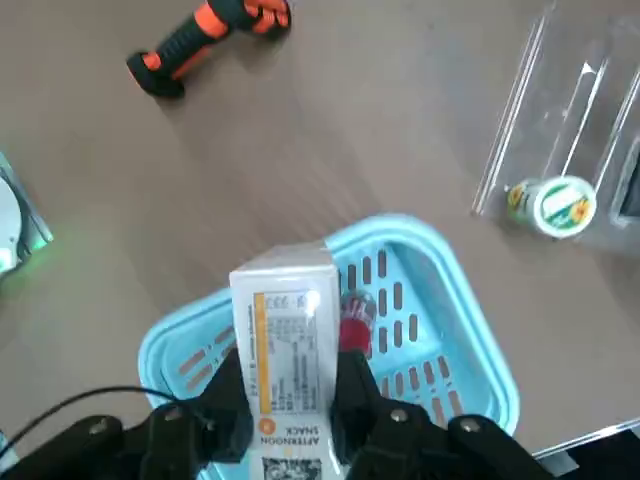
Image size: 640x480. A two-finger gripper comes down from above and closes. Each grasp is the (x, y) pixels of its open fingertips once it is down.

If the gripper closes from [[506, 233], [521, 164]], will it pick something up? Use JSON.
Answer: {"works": false, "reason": "slips"}

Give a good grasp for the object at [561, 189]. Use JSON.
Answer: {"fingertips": [[542, 243], [559, 167]]}

